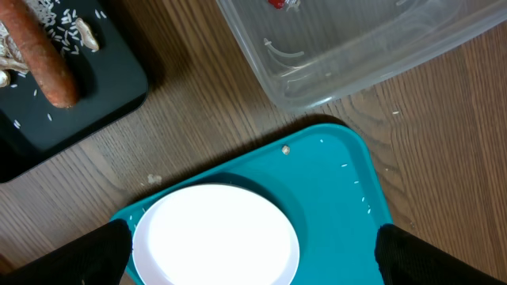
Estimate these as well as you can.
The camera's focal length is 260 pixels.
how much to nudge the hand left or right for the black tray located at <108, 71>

137 millimetres to the left

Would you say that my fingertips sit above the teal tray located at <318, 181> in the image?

no

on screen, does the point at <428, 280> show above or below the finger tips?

below

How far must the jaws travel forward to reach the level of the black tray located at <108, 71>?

173 millimetres

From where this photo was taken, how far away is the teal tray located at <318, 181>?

284 millimetres

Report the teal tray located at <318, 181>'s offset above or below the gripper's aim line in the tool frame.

90 millimetres down

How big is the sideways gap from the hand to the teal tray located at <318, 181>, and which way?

70 millimetres to the right

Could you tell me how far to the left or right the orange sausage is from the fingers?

176 millimetres to the left

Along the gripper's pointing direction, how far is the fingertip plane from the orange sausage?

150 millimetres

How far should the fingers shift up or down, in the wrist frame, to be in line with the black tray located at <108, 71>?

27 millimetres up

